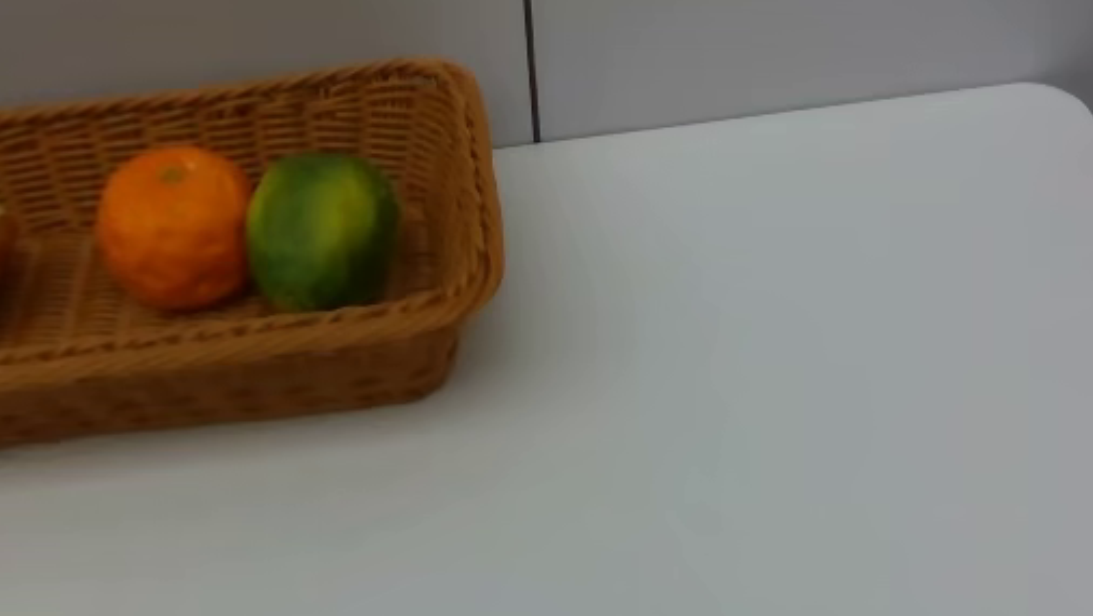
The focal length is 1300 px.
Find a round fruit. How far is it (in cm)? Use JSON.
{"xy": [169, 219], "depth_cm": 56.6}
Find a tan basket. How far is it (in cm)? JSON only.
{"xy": [65, 359], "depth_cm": 50.2}
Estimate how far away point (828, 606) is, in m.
0.463
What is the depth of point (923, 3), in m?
0.648
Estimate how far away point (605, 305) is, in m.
0.589
